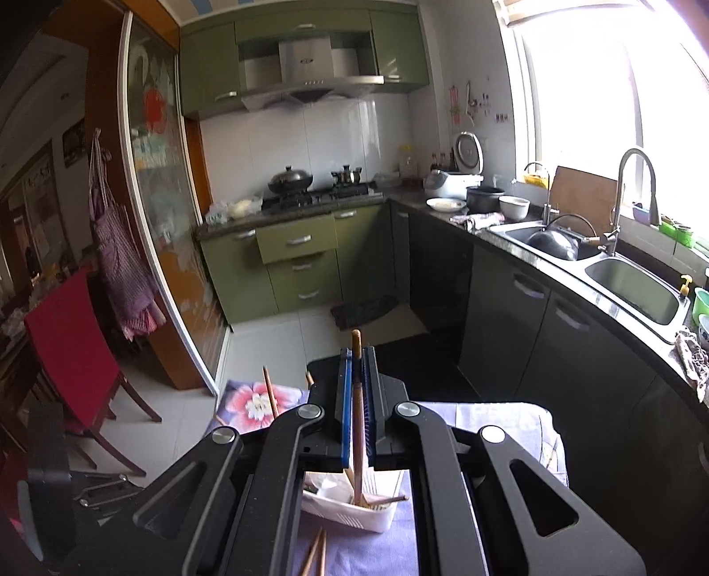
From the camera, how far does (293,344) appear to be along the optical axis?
1.80 meters

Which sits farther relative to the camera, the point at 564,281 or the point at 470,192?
the point at 470,192

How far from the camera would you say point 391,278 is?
2054 mm

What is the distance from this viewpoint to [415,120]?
1.93 meters

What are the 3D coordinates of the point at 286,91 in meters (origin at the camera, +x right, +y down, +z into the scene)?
(-0.432, -1.314, 1.394)

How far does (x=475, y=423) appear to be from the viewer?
39.1 centimetres

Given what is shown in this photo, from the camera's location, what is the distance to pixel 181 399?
4.506 ft

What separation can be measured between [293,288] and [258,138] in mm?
1237

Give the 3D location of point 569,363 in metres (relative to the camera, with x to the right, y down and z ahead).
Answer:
(0.625, 0.204, 0.583)

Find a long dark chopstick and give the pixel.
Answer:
(356, 425)

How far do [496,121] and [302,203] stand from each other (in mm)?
1389

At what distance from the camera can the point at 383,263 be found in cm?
197.1

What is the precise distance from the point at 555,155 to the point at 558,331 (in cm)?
108.5

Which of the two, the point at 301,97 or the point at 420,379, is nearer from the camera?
the point at 420,379

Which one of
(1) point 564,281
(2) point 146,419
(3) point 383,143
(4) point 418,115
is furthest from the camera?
(3) point 383,143

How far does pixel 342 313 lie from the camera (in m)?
2.00

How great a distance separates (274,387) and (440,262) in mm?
1031

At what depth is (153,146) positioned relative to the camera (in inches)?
39.87
